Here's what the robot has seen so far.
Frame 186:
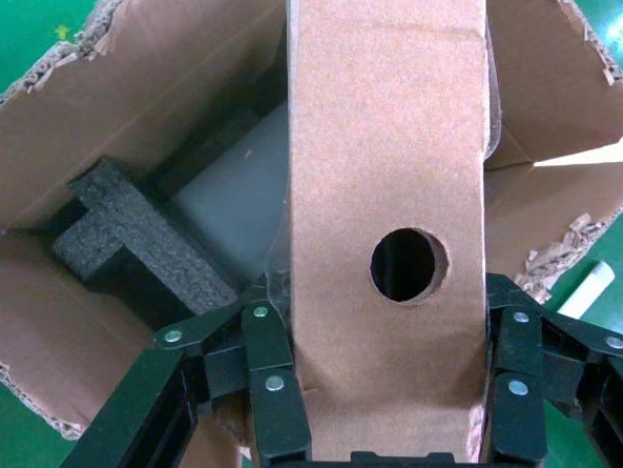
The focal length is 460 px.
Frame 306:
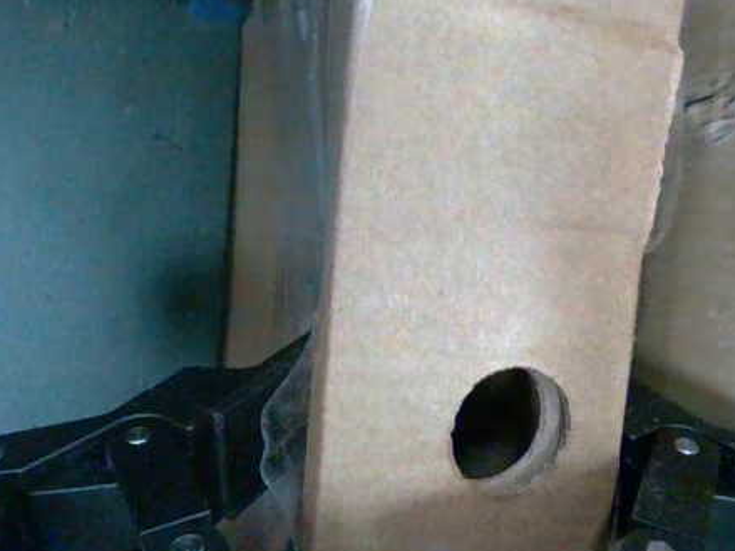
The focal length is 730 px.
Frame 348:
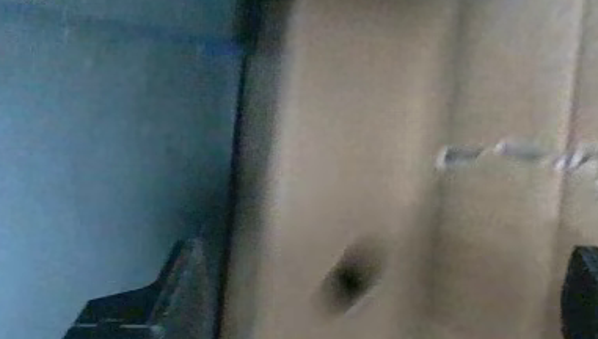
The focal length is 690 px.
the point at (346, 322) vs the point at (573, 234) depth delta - 6.9 cm
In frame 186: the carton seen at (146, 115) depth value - 40.5 cm
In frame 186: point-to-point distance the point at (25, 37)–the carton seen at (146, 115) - 16.1 cm
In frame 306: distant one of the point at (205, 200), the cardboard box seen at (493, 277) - The point at (205, 200)
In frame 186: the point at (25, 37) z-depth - 45.7 cm
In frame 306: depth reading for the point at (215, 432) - 11.3 cm
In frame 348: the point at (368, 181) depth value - 23.4 cm
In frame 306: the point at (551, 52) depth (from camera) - 10.2 cm
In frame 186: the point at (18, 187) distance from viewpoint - 35.0 cm
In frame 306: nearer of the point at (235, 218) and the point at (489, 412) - The point at (489, 412)
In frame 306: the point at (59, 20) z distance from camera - 20.9 cm
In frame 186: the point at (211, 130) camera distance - 52.7 cm
